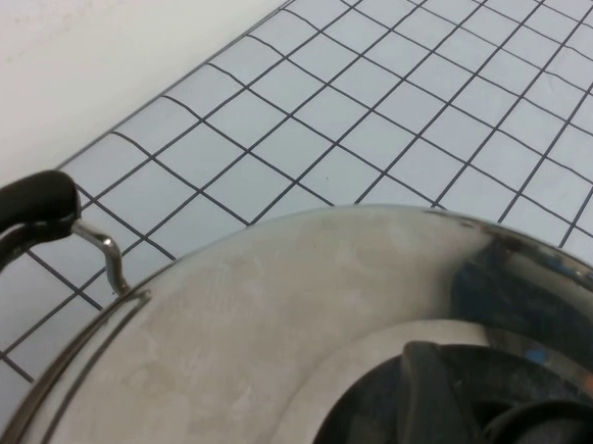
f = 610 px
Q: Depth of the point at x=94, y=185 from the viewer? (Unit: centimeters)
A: 37.6 cm.
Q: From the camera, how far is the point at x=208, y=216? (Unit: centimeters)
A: 37.1 cm.
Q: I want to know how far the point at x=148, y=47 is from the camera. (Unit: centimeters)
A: 40.6 cm.
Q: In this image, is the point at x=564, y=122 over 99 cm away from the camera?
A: Nope.
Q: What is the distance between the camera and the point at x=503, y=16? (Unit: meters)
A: 0.551 m.
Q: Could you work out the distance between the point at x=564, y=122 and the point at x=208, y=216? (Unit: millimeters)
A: 280 mm.
